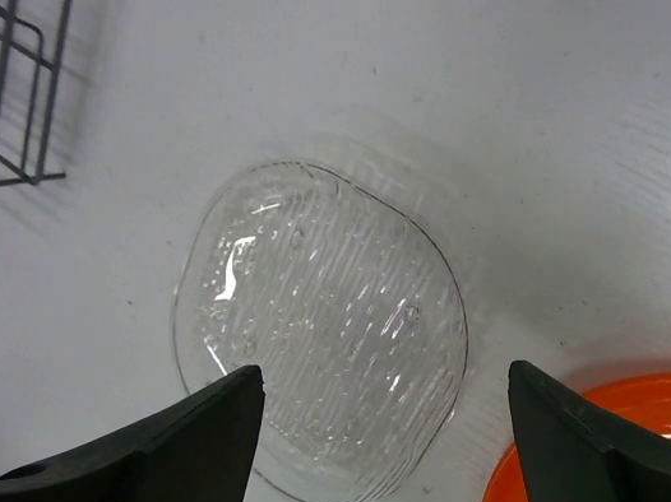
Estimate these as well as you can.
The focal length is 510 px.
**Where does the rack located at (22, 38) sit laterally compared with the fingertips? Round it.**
left: 21 cm

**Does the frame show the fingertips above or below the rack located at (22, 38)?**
below

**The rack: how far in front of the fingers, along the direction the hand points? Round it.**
23 cm

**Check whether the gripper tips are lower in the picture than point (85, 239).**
yes

